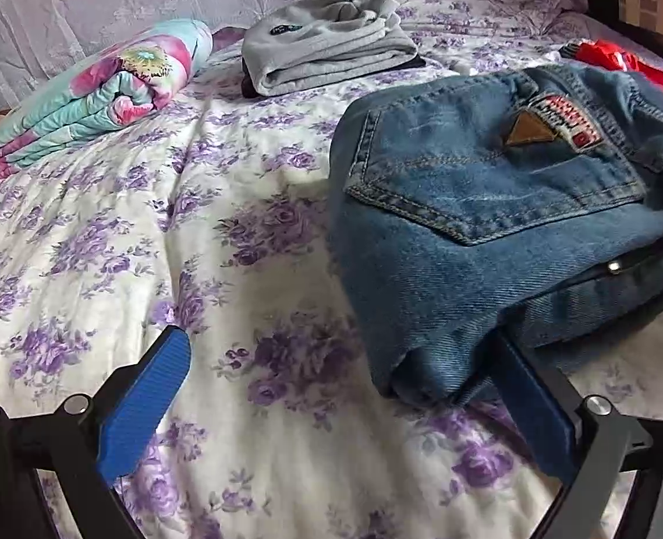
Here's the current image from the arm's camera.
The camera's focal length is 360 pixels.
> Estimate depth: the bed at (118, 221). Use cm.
22.9 cm
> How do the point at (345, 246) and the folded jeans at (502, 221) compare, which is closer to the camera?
the folded jeans at (502, 221)
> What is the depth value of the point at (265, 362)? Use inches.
5.9 in
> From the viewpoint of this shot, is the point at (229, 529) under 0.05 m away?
nope
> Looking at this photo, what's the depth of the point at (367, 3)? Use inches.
15.9 in
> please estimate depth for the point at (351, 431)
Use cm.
12.2 cm
